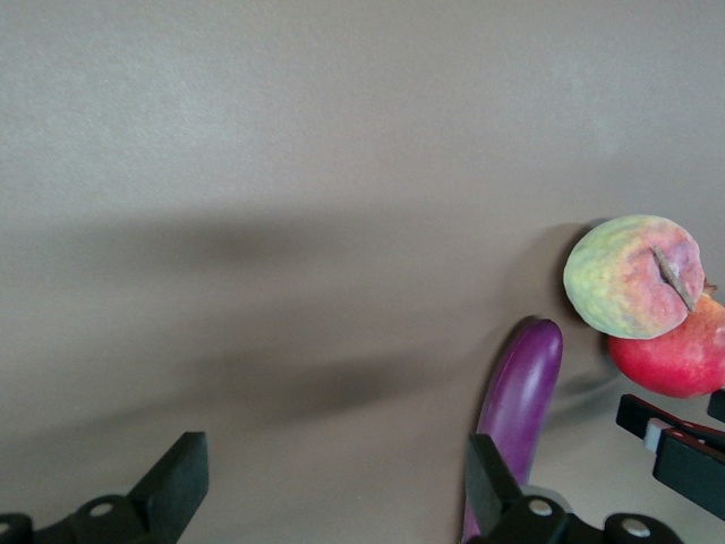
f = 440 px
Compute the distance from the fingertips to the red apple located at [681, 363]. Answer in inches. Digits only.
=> 9.6
